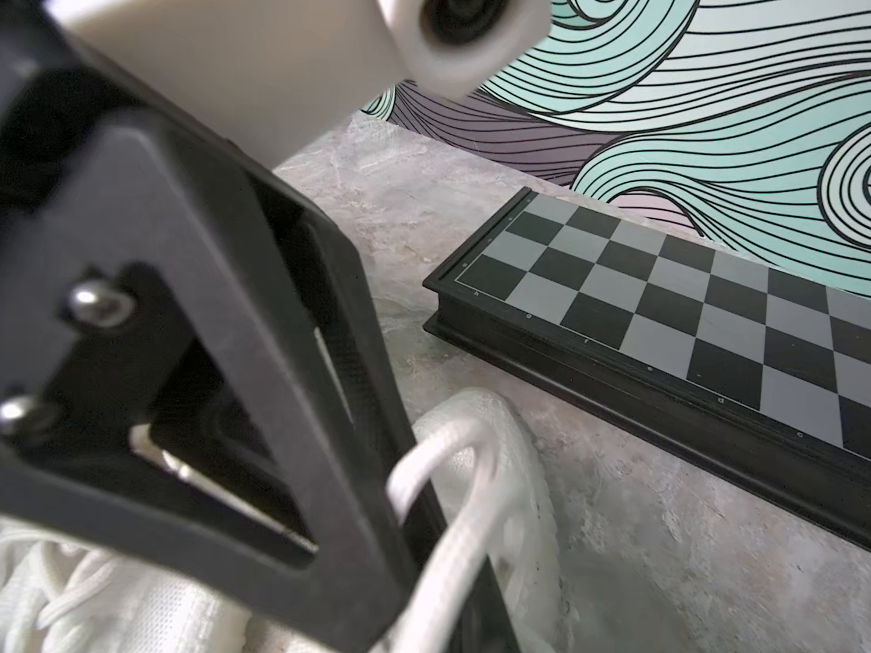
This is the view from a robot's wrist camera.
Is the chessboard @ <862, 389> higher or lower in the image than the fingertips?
In the image, the chessboard @ <862, 389> appears higher than the fingertips.
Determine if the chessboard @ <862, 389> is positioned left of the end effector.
No
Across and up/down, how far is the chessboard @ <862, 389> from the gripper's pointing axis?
The sideways and vertical offset from the gripper's axis to the chessboard @ <862, 389> is 21.5 cm right and 2.7 cm down.
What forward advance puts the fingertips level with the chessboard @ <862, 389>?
Moving straight along its axis, the tool tip reaches the level of the chessboard @ <862, 389> after 12.0 cm.
